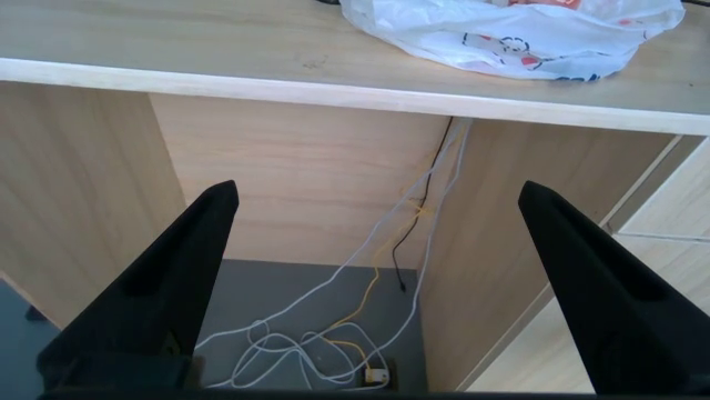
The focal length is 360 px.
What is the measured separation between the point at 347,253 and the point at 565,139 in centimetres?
81.1

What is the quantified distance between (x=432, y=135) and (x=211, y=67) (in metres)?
0.654

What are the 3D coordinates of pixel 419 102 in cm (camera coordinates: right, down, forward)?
(5.3, -8.6, 28.2)

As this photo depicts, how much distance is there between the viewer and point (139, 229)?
827 millimetres

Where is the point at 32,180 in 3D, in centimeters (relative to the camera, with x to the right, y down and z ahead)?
(-47.5, -5.2, 54.7)

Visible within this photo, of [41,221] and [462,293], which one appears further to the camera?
[462,293]

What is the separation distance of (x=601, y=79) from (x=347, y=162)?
2.145 ft

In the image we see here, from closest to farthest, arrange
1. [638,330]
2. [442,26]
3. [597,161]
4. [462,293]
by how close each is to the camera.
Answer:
[638,330]
[442,26]
[597,161]
[462,293]

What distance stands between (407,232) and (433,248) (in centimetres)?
9.4

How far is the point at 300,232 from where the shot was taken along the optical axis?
113.6 cm

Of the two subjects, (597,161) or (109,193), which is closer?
(597,161)

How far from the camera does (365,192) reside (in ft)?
3.293

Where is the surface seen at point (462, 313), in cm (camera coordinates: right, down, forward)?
(24.6, 22.2, 81.9)

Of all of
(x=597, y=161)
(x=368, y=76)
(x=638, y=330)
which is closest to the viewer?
(x=638, y=330)

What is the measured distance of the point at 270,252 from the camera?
121.4 centimetres

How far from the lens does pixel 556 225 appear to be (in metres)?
0.109

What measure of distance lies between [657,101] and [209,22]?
0.401m

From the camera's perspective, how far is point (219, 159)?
936mm

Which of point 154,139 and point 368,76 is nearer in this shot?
point 368,76

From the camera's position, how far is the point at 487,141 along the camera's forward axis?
0.715 m

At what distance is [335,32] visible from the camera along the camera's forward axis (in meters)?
0.347

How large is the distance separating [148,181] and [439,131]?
686 mm

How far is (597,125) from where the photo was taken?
0.294 m
